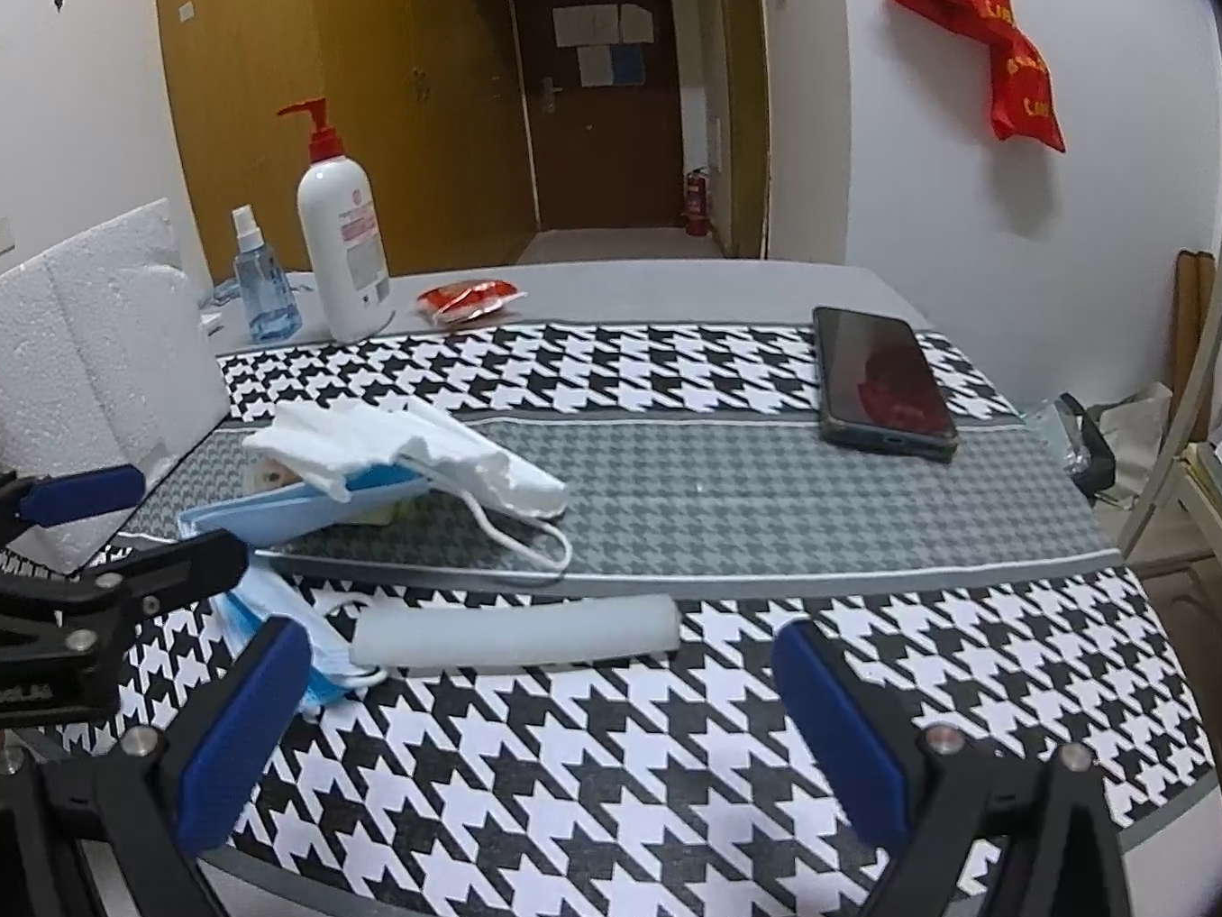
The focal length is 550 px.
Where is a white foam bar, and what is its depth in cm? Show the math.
Pixel: (596, 628)
Opposite edges: (514, 607), (516, 666)
Span in the image = sqrt((516 - 514)**2 + (666 - 607)**2) = 59 px
Physical span ~ 1.9 cm
Distance = focal length * physical span / span in the image = 550 * 1.9 / 59 = 17.7 cm
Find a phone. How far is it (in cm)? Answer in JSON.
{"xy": [881, 399], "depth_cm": 25.2}
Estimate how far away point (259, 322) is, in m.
0.450
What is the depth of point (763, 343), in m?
0.343
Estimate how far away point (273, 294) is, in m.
0.443
